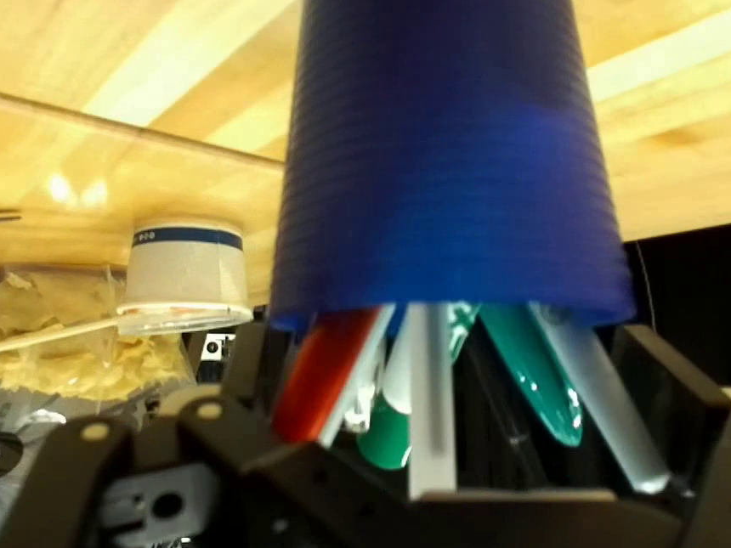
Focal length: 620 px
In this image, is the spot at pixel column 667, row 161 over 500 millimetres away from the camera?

no

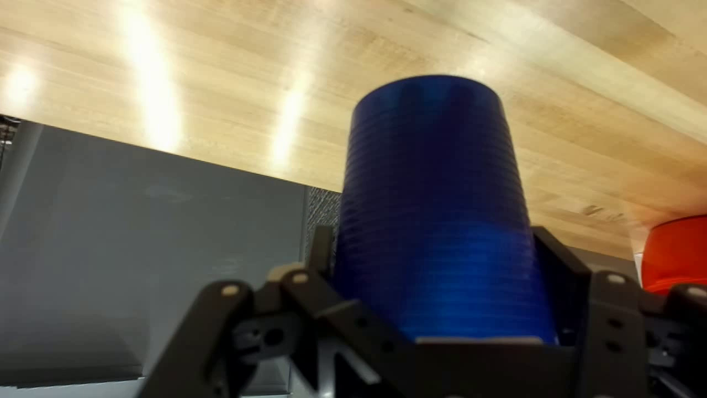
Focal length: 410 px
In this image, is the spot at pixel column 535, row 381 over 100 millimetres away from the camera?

no

